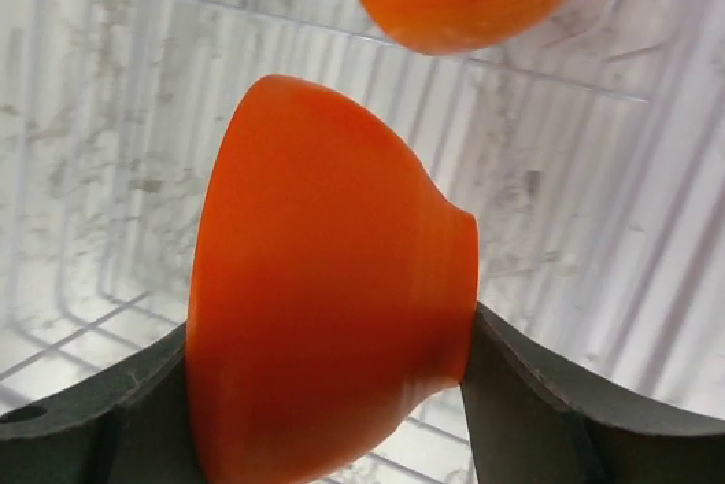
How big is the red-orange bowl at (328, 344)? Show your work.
Physical span: about 8.6 cm
Edge pixels: (308, 482), (358, 104)
Span in the image = sqrt((358 - 308)^2 + (482 - 104)^2) = 381 px
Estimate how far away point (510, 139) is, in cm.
27.3
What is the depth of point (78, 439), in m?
0.06
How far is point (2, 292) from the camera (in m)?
0.42
